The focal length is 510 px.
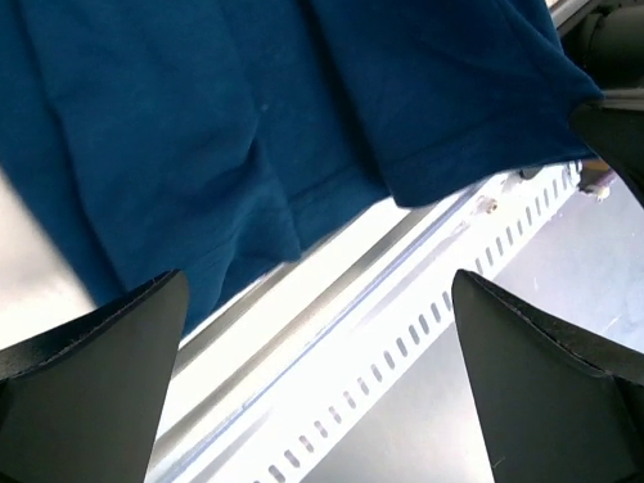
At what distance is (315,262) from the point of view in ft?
0.825

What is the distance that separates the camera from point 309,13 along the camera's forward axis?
0.213m

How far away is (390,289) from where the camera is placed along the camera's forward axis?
0.930 ft

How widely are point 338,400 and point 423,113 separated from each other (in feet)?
0.532

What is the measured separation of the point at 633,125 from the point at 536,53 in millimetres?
42

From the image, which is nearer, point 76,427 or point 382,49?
point 76,427

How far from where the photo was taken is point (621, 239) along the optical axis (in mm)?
432

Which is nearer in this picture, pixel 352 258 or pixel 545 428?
pixel 545 428

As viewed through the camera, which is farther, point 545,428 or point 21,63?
point 21,63

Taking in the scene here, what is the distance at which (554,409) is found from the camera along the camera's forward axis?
8.6 cm

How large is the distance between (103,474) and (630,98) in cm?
19.6

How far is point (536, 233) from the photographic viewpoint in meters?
0.354

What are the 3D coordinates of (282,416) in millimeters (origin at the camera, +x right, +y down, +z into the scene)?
(-21, 91, 264)

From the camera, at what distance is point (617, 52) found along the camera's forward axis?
0.972ft

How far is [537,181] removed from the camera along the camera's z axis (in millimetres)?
338

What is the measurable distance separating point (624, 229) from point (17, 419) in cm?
47.1

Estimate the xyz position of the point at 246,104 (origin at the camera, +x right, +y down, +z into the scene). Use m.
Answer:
(-0.030, -0.054, 0.197)
